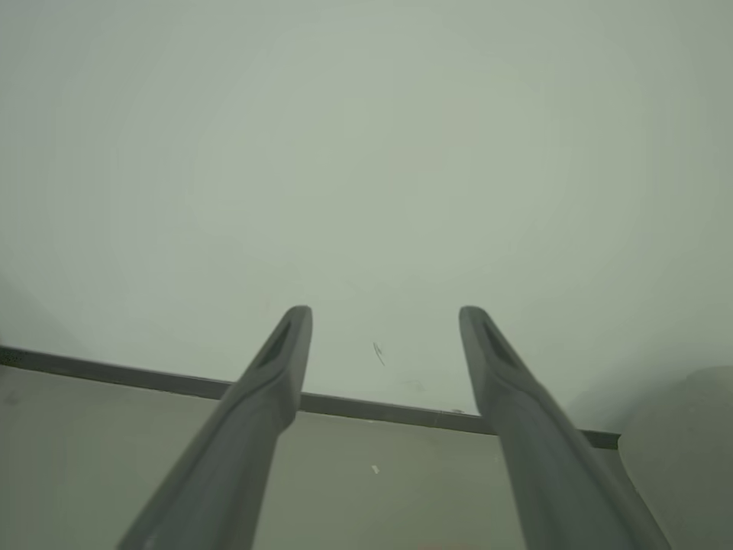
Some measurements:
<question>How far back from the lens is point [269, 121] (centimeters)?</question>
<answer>About 48 cm.</answer>
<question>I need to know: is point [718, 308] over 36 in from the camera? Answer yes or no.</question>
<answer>No.</answer>
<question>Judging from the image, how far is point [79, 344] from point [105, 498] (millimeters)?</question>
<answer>About 303 mm.</answer>
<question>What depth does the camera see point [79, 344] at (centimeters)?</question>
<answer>About 69 cm.</answer>
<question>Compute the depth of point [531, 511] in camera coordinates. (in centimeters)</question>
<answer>About 6 cm.</answer>
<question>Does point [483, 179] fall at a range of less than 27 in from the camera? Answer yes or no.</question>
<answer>Yes.</answer>
